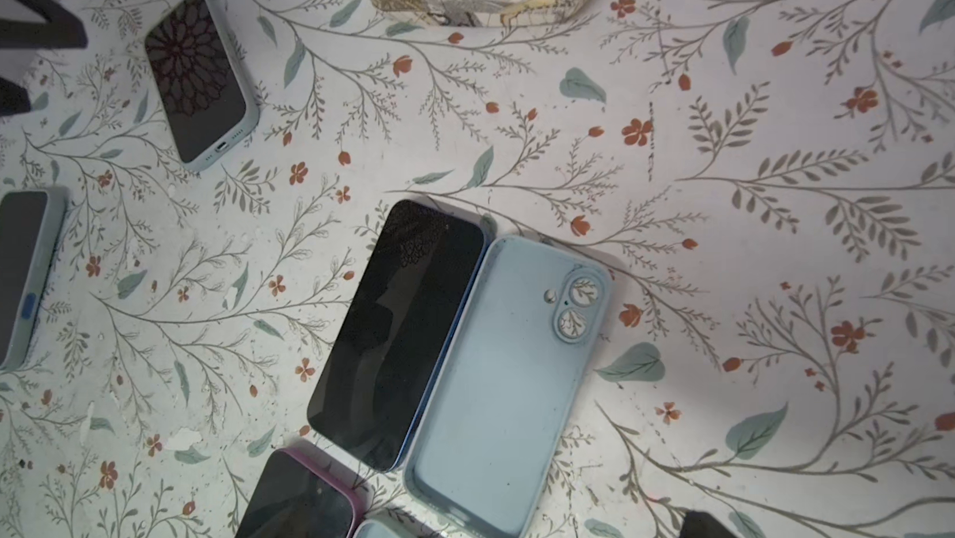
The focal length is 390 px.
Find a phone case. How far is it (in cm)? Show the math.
Location: (525, 336)
Edge pixels: (443, 367), (568, 413)
Span in the image = √((568 - 443)² + (413 - 367)²) = 133 px
Actual span ≈ 7.6 cm
Distance = focal length × actual span / span in the image = 390 × 7.6 / 133 = 22.3 cm
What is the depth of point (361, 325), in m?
0.242
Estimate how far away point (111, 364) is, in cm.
30.3
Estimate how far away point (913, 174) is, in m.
0.188
